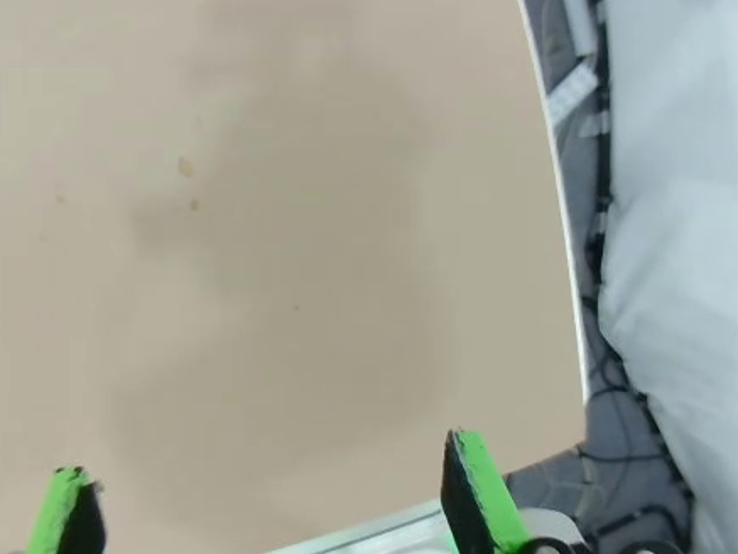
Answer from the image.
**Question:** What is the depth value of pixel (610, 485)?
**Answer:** about 1.569 meters

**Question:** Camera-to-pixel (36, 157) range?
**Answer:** about 0.340 meters

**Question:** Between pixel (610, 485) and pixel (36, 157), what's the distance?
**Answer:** about 1.658 meters

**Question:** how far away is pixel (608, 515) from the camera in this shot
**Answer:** about 1.595 meters

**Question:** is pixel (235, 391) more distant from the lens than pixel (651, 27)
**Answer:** no

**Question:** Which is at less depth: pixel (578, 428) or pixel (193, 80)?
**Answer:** pixel (193, 80)

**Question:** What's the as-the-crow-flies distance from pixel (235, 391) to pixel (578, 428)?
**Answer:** about 0.264 meters

